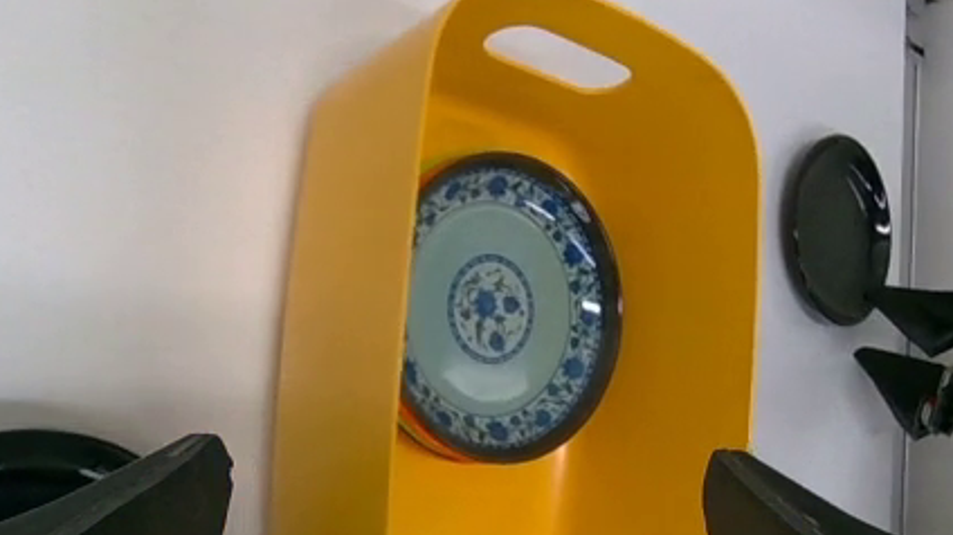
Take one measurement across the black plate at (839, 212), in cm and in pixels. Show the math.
Actual size ~ 14.4 cm
Opposite edges: (837, 135), (837, 322)
Size in the image = 322 - 135 = 187 px
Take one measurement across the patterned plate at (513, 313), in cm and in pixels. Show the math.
Actual size ~ 14.9 cm
Opposite edges: (502, 459), (527, 156)
Size in the image = sqrt((527 - 502)**2 + (459 - 156)**2) = 304 px
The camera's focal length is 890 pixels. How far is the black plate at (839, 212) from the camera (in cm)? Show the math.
Depth = focal length * actual size / size in the image = 890 * 14.4 / 187 = 68.5 cm
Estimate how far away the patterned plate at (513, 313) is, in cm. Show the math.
Depth = focal length * actual size / size in the image = 890 * 14.9 / 304 = 43.6 cm
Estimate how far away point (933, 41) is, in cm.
87.2
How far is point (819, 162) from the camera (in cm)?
66.7
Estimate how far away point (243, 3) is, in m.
0.38
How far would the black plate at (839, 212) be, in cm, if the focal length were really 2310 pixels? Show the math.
Depth = focal length * actual size / size in the image = 2310 * 14.4 / 187 = 177.9 cm
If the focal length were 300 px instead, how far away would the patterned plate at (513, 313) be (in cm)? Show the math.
Depth = focal length * actual size / size in the image = 300 * 14.9 / 304 = 14.7 cm
